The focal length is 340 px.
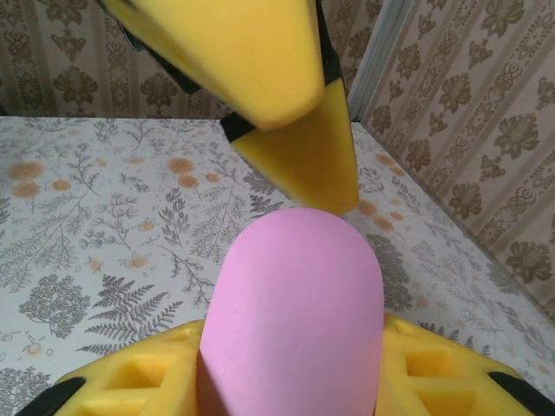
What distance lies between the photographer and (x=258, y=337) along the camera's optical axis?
71 millimetres

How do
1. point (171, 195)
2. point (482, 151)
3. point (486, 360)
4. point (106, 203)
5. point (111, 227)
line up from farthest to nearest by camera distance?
point (482, 151), point (171, 195), point (106, 203), point (111, 227), point (486, 360)

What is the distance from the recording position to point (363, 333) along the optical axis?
0.242 ft

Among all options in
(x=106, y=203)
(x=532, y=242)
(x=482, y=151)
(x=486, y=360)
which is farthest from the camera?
(x=482, y=151)

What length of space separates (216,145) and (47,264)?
12.72 inches

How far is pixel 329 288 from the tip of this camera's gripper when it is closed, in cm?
2.7

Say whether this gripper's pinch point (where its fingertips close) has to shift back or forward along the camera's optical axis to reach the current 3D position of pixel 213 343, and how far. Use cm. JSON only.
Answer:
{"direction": "back", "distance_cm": 2.1}

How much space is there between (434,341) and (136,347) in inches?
2.55

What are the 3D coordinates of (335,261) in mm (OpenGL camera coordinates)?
(13, -13, -80)

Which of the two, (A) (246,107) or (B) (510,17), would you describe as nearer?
(A) (246,107)

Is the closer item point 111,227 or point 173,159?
point 111,227

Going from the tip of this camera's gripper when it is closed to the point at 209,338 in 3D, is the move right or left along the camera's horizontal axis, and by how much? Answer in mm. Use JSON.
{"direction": "left", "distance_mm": 17}

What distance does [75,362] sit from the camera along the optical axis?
0.972 feet

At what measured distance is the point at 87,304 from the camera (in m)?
0.34

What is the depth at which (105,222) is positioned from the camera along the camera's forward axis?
0.42 meters

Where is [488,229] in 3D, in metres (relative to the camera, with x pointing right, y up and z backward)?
(0.356, -0.037, -0.573)

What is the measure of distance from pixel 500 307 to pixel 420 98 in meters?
0.42

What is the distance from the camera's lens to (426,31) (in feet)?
2.16

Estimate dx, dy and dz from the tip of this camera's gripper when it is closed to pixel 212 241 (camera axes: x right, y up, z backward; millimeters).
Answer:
(-87, -7, -341)

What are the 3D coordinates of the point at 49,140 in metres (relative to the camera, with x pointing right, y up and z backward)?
(-0.347, 0.101, -0.505)

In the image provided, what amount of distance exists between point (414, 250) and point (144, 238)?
383 mm

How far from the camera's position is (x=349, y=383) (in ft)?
0.20

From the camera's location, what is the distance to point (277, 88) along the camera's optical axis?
67 mm

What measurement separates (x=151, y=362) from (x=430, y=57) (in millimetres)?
743

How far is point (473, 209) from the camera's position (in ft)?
1.96

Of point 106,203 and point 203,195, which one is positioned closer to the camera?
point 106,203
